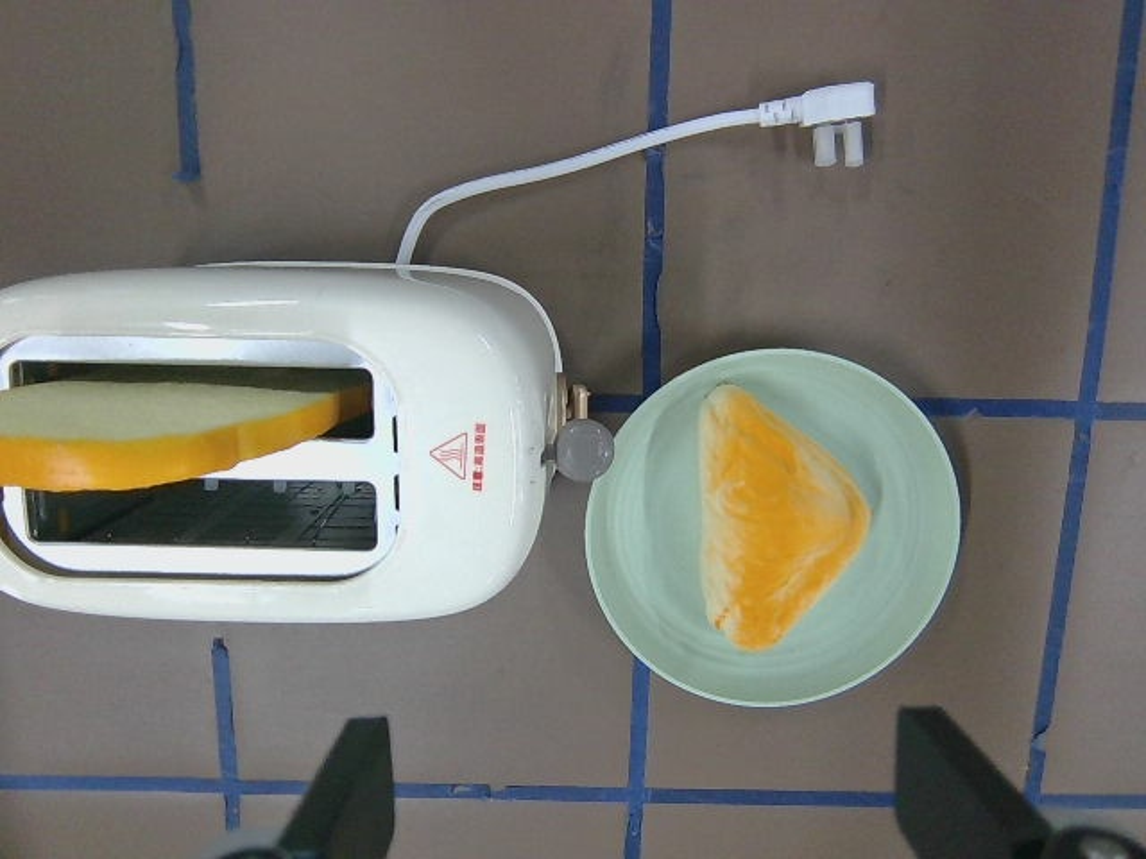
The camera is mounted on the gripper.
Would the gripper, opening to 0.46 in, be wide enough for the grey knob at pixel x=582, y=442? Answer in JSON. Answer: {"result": false}
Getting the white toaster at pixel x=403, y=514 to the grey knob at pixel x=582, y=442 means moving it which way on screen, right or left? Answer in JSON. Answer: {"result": "right"}
